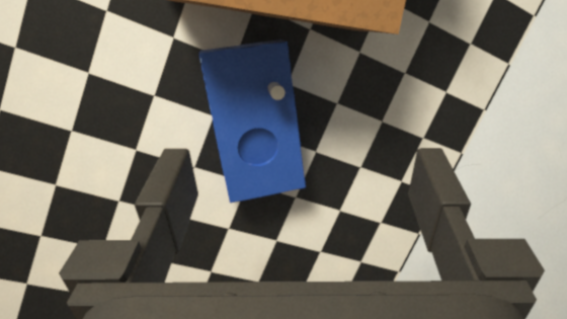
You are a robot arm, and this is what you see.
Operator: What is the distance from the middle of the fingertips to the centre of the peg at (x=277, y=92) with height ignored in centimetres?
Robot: Approximately 2.1 centimetres.
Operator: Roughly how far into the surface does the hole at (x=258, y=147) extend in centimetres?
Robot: Approximately 0.3 centimetres.
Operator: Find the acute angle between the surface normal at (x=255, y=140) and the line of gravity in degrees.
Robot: Approximately 0 degrees.
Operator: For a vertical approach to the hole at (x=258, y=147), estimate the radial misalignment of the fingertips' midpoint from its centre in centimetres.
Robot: Approximately 1.6 centimetres.
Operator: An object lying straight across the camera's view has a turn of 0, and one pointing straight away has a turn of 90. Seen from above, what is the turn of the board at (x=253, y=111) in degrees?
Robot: Approximately 82 degrees.
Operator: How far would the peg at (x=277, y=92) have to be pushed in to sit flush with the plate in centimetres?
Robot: Approximately 1.3 centimetres.
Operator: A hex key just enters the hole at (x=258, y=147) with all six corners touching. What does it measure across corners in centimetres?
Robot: Approximately 2.2 centimetres.
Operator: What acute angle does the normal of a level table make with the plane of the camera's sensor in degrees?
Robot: Approximately 67 degrees.
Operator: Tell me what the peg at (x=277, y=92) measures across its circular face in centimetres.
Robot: Approximately 0.7 centimetres.
